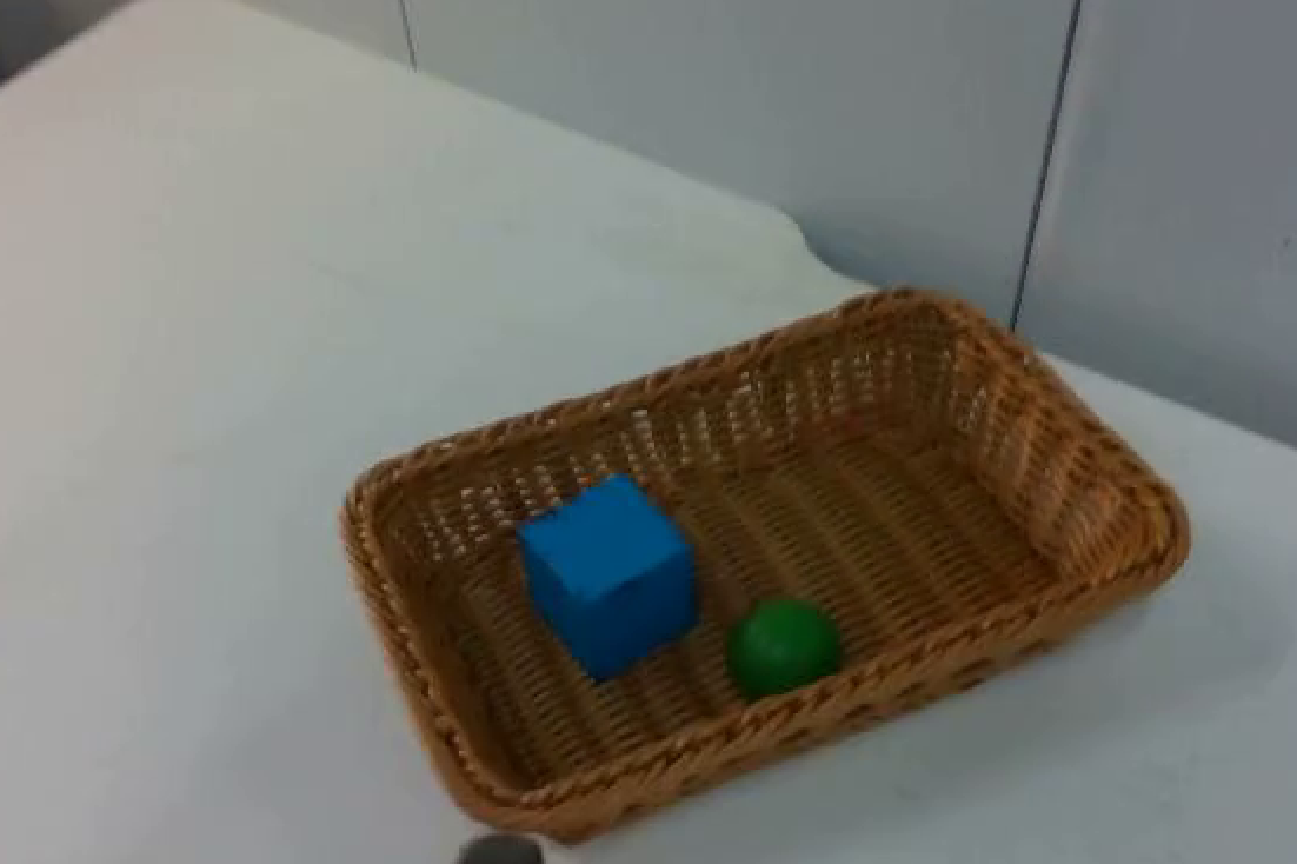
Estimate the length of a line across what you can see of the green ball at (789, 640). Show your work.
Real size ≈ 4.3 cm
Edges: (729, 661), (834, 626)
Size in the image = √((834 − 729)² + (661 − 626)²) = 111 px
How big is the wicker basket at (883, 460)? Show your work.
Real size ≈ 29.7 cm
Edges: (401, 682), (1090, 414)
Size in the image = √((1090 − 401)² + (682 − 414)²) = 739 px
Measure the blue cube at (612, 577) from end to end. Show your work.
Real size ≈ 6.8 cm
Edges: (567, 505), (656, 647)
Size in the image = √((656 − 567)² + (647 − 505)²) = 168 px
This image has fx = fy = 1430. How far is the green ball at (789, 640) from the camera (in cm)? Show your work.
Distance from the camera = focal length × real size ÷ size in the image = 1430 × 4.3 ÷ 111 = 55.4 cm
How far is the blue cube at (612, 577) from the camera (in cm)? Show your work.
Distance from the camera = focal length × real size ÷ size in the image = 1430 × 6.8 ÷ 168 = 57.9 cm
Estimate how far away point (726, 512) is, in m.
0.642
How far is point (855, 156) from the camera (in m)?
0.735
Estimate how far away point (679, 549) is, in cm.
55.5
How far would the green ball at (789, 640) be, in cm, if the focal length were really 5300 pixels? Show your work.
Distance from the camera = focal length × real size ÷ size in the image = 5300 × 4.3 ÷ 111 = 205.3 cm
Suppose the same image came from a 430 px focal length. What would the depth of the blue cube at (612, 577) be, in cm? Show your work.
Distance from the camera = focal length × real size ÷ size in the image = 430 × 6.8 ÷ 168 = 17.4 cm
